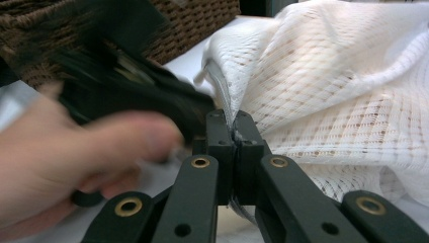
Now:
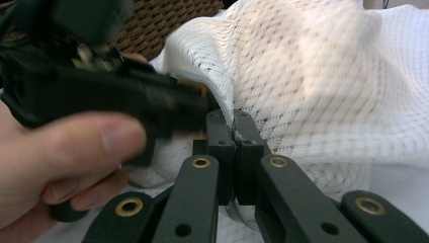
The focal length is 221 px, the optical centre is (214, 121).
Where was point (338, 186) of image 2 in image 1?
hidden
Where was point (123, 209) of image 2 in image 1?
on the gripper
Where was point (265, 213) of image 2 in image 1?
on the gripper
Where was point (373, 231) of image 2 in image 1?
on the gripper
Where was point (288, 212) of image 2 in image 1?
on the gripper
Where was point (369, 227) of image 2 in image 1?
on the gripper
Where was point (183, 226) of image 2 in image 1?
on the gripper
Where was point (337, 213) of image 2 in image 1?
on the gripper
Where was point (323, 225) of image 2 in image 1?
on the gripper
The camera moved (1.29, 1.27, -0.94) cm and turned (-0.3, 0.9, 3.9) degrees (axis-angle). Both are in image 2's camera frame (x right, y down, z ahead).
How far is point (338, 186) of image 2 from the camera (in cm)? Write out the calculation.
In image 1: hidden, so can't triangulate
Depth: about 13.5 cm
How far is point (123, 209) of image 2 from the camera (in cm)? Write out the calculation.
In image 1: it moves with the camera, so can't triangulate
Depth: about 6.9 cm
